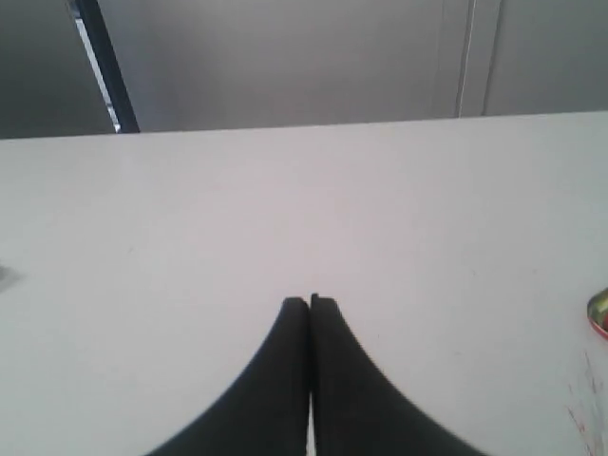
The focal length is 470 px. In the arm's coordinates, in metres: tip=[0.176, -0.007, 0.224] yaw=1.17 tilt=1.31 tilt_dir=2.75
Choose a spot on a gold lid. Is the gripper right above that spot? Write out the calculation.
Gold lid: at (598, 312)
Spot straight below the gripper: below the image
Offset right in the image ≈ 0.240 m
Offset up in the image ≈ 0.195 m
Image right, in the arm's axes = (cos(yaw), sin(yaw)) = (cos(1.17), sin(1.17)) = (0.390, 0.921)
Image up, in the arm's axes = (-sin(yaw), cos(yaw)) = (-0.921, 0.390)
Move = offset right × image right + offset up × image up = 0.240 × (0.390, 0.921) + 0.195 × (-0.921, 0.390) = (-0.086, 0.297) m
Goal = tip + move = (0.176, -0.007) + (-0.086, 0.297) = (0.090, 0.290) m
Length of the move = √((-0.086)² + 0.297²) = 0.309 m
Lined up (within 0.02 m)? 0.309 ≥ 0.02, so no
